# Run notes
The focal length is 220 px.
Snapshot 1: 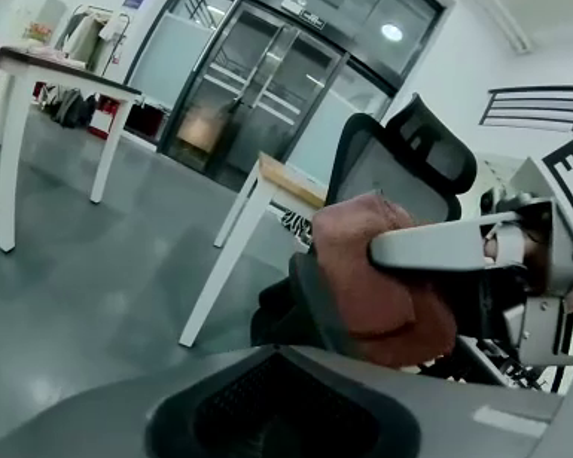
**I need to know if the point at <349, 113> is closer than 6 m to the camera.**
Yep

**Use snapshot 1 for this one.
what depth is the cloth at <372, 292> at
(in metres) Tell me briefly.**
Estimated at 0.15 m.

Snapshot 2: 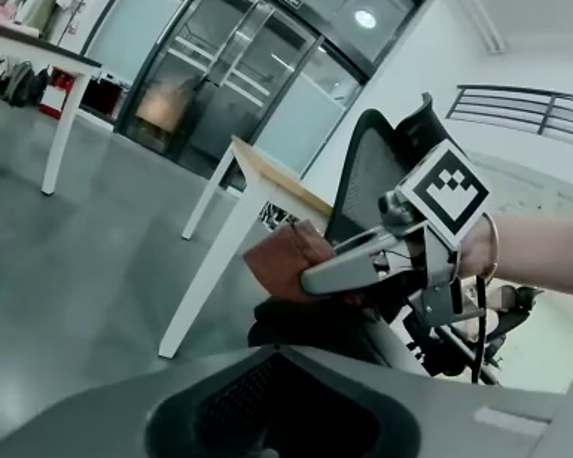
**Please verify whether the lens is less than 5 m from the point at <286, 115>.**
Yep

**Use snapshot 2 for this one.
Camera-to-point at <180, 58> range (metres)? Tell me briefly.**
Close to 2.14 m.

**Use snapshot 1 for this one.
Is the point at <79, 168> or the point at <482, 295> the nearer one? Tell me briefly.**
the point at <482, 295>

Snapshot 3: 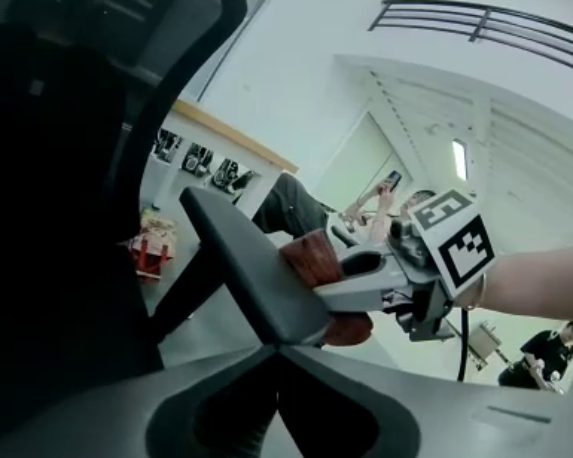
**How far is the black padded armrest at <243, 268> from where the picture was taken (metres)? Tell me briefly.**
The black padded armrest at <243, 268> sits about 0.18 m away.

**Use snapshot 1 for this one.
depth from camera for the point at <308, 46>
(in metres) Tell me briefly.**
Looks like 2.52 m.

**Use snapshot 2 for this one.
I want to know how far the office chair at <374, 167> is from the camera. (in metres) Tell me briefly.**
The depth is 0.50 m.

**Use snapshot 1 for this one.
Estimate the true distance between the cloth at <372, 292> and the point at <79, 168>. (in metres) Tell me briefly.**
The distance is about 2.12 m.

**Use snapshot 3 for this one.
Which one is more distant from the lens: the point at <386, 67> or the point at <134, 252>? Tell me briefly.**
Looks like the point at <386, 67>.

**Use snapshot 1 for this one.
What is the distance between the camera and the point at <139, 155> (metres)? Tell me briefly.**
2.28 m, roughly.

